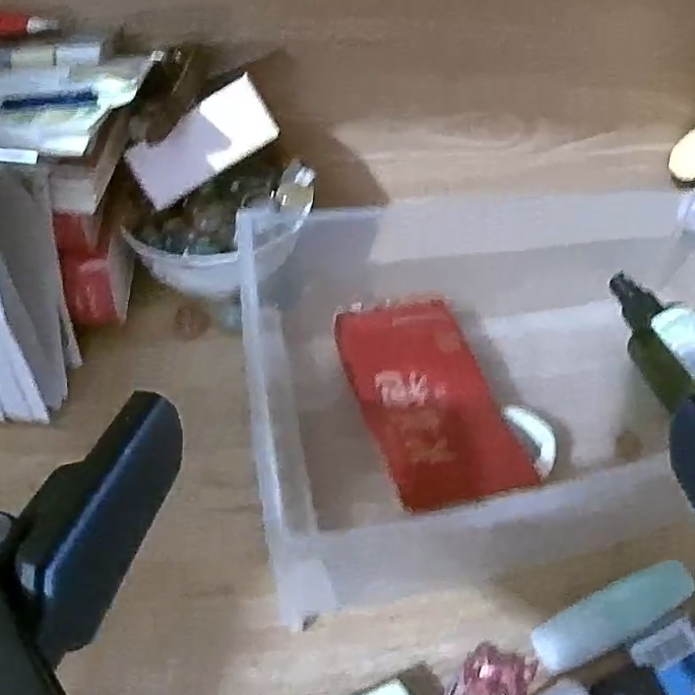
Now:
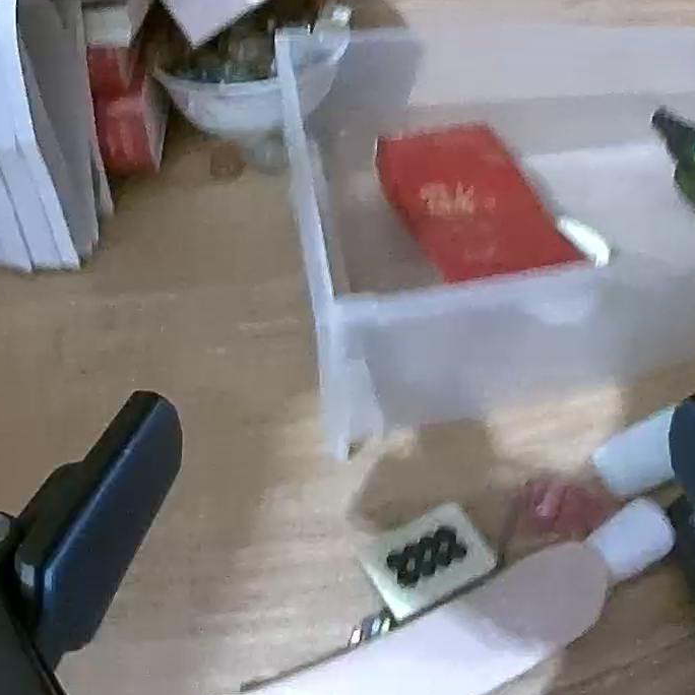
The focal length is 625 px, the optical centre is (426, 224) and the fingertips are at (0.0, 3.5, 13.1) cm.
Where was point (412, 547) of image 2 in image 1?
out of view
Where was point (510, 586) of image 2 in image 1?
out of view
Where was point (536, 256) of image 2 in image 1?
[482, 453]
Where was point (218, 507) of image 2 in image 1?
[186, 669]
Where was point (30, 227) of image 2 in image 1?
[2, 383]
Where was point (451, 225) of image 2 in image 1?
[402, 416]
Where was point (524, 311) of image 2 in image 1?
[465, 508]
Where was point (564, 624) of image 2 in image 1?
out of view
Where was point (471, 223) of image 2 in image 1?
[421, 414]
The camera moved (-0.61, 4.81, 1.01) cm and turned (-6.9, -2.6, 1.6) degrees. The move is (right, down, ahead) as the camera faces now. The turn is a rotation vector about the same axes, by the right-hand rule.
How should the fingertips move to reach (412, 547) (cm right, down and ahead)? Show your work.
Same point in image 1: out of view, so can't triangulate
Depth ≈ 16.5 cm
Right of the camera ≈ -0.4 cm
Down from the camera ≈ 9.4 cm
Offset = (right, down, depth) − fingertips = (-0.4, 9.4, 16.5) − (0.0, 3.5, 13.1) = (-0.4, 5.9, 3.4) cm
Between the fingers? no
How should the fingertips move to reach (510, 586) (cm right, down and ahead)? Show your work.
Same point in image 1: out of view, so can't triangulate
Depth ≈ 16.2 cm
Right of the camera ≈ 2.5 cm
Down from the camera ≈ 10.8 cm
Offset = (right, down, depth) − fingertips = (2.5, 10.8, 16.2) − (0.0, 3.5, 13.1) = (2.5, 7.3, 3.1) cm
Between the fingers? no
